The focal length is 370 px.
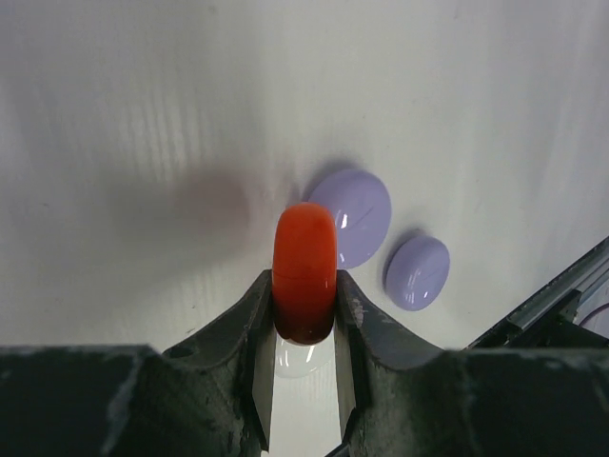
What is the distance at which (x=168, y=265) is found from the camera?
0.458 ft

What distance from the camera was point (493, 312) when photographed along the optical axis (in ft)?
1.23

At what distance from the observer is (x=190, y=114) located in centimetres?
12.7

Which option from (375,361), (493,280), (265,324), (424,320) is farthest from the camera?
(493,280)

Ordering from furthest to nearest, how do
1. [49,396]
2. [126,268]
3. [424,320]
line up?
1. [424,320]
2. [126,268]
3. [49,396]

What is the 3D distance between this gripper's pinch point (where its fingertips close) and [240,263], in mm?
30

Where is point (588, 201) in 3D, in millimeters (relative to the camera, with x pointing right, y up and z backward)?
(346, 33, -456)

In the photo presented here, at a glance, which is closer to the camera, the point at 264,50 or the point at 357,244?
the point at 264,50

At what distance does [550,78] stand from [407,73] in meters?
0.17

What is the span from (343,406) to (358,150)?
0.387 feet

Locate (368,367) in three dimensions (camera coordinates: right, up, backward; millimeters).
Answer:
(10, -24, -63)

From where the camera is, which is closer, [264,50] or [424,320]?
[264,50]

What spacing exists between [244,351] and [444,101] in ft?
0.63

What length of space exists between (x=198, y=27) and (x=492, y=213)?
0.857ft

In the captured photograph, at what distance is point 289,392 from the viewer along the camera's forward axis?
0.21 metres

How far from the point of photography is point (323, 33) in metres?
0.15

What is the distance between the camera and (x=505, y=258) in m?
0.35

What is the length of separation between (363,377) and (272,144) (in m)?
0.11

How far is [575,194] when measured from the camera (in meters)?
0.42

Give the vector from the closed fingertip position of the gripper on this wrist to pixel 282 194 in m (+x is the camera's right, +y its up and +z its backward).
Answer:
(-0.010, 0.034, -0.013)

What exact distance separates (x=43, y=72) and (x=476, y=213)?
27.0 cm

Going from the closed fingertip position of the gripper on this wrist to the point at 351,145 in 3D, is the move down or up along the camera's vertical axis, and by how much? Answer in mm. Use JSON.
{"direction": "up", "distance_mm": 59}

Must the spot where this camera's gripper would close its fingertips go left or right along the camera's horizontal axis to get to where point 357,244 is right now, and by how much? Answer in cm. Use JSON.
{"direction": "right", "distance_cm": 2.4}

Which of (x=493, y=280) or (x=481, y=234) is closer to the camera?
(x=481, y=234)

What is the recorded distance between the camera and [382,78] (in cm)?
17.7

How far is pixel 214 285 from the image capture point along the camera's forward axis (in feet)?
0.51

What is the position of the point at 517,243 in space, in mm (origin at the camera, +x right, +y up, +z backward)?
(198, -15, -353)
